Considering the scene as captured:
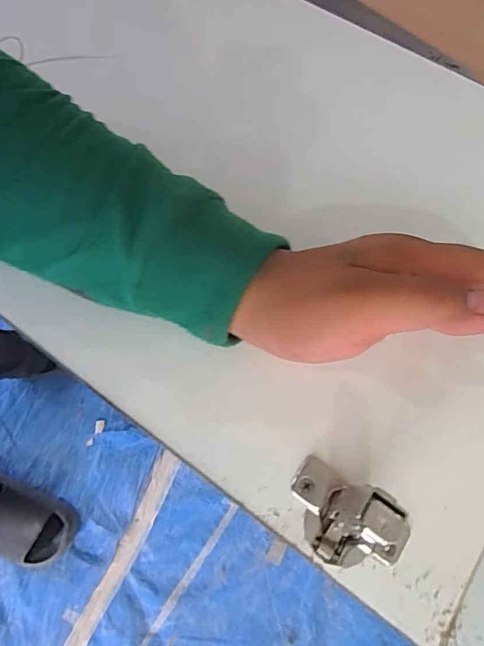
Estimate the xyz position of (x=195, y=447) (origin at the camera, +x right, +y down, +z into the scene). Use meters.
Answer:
(-0.023, 0.062, 0.268)

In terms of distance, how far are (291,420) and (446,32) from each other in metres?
0.346

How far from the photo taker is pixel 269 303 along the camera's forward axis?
8.34 inches

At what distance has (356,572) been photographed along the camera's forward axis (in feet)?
0.810

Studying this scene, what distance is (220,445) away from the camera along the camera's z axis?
0.879 feet

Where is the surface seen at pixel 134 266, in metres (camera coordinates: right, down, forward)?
(-0.052, -0.033, 0.234)

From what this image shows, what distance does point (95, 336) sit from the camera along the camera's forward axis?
0.949ft

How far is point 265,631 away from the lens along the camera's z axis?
96.3 centimetres

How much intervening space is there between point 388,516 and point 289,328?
0.081 meters

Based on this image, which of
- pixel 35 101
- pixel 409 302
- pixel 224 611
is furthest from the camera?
pixel 224 611

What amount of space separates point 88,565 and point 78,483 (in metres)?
0.148

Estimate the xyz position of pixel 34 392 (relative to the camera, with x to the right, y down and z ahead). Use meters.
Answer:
(-0.449, 0.128, 1.098)

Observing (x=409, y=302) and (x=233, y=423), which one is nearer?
(x=409, y=302)

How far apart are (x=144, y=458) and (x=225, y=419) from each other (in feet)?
2.692

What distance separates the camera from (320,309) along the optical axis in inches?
7.66

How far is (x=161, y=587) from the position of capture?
99.8 cm

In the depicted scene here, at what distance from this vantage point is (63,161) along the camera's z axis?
238 millimetres

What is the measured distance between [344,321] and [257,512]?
0.401ft

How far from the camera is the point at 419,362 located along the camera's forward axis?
0.265 metres

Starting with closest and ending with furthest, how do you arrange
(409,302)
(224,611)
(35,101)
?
(409,302) → (35,101) → (224,611)

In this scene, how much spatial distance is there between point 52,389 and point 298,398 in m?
0.942

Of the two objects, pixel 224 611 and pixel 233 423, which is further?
pixel 224 611

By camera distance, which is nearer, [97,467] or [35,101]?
[35,101]
